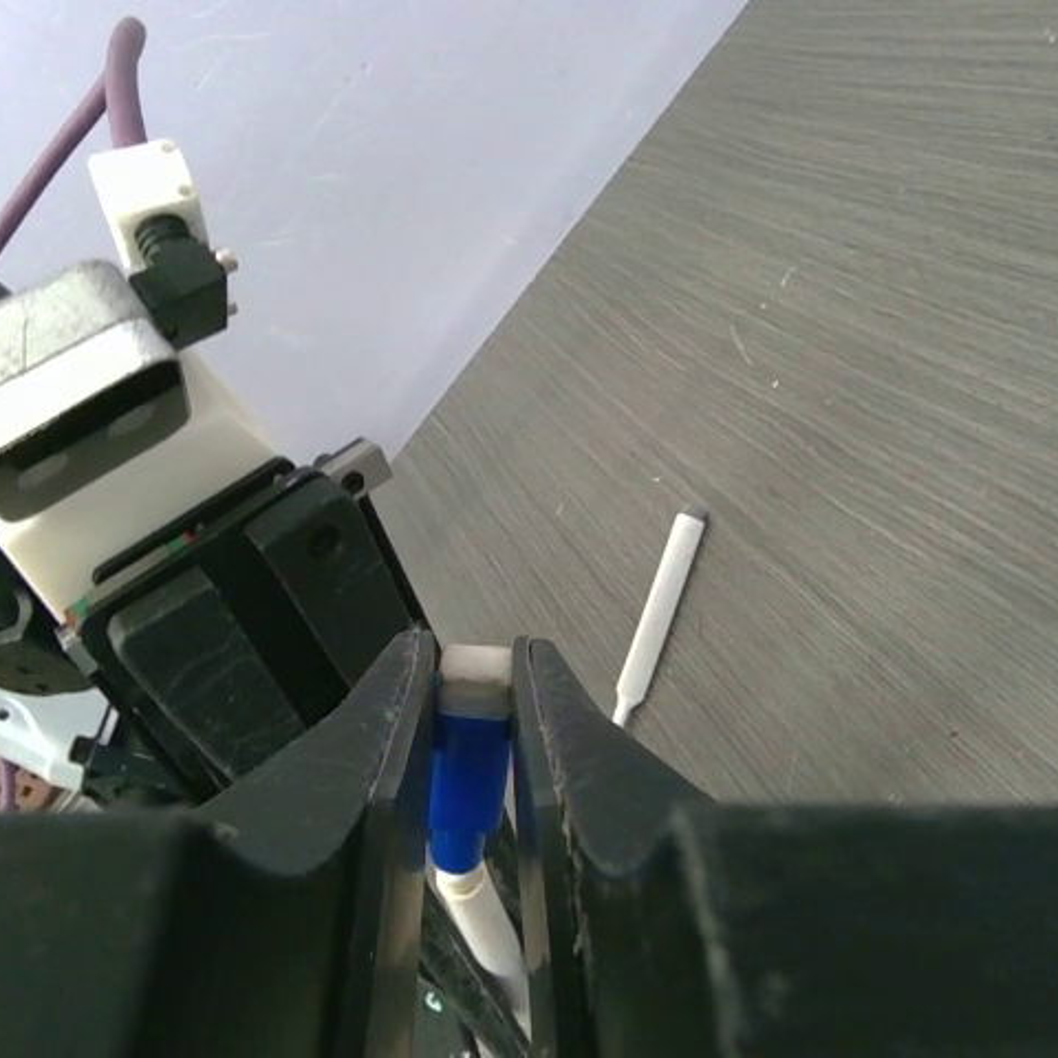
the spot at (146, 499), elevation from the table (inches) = 9.6
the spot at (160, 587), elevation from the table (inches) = 9.3
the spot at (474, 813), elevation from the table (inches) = 7.7
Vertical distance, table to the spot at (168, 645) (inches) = 9.1
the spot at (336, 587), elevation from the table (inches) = 8.1
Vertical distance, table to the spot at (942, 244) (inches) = 0.0
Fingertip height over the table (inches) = 8.1
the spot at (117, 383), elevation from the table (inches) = 10.4
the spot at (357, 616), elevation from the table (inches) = 7.8
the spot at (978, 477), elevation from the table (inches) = 0.0
